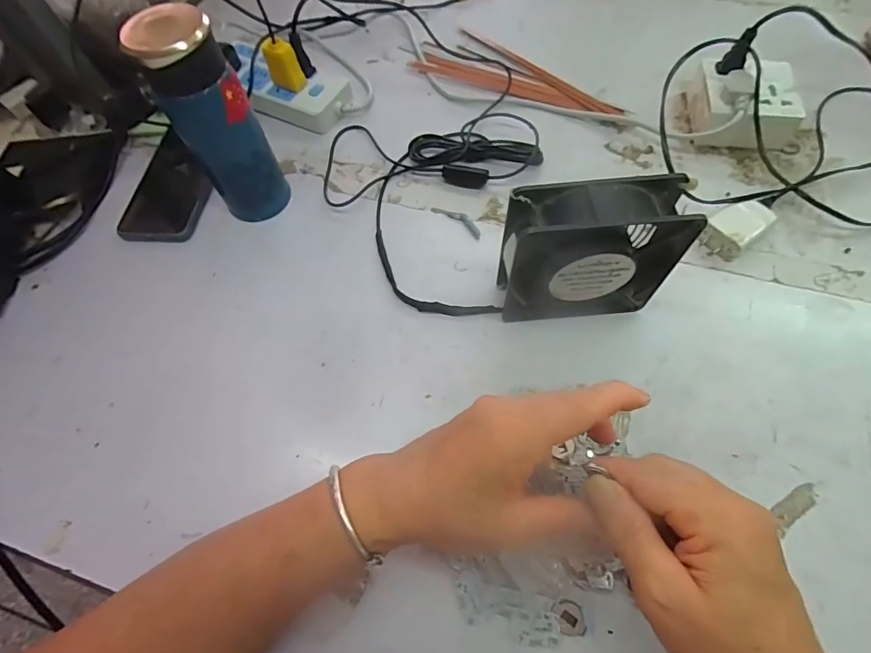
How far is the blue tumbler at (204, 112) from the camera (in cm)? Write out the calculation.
Edge pixels: (149, 8), (278, 214)
Actual span ≈ 20.8 cm
Span in pixels = √((278 - 149)² + (214 - 8)²) = 243 px
Focal length ≈ 440 px
Depth = focal length × actual span / span in pixels = 440 × 20.8 / 243 = 37.7 cm
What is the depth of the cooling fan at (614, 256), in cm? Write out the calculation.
Edge pixels: (501, 242), (706, 225)
Actual span ≈ 15.4 cm
Span in pixels = √((706 - 501)² + (242 - 225)²) = 206 px
Depth = focal length × actual span / span in pixels = 440 × 15.4 / 206 = 32.9 cm
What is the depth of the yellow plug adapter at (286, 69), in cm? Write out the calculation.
Edge pixels: (270, 38), (295, 92)
Actual span ≈ 6.4 cm
Span in pixels = √((295 - 270)² + (92 - 38)²) = 60 px
Depth = focal length × actual span / span in pixels = 440 × 6.4 / 60 = 46.9 cm
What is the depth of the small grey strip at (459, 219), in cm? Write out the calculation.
Edge pixels: (432, 207), (480, 238)
Actual span ≈ 5.5 cm
Span in pixels = √((480 - 432)² + (238 - 207)²) = 57 px
Depth = focal length × actual span / span in pixels = 440 × 5.5 / 57 = 42.5 cm
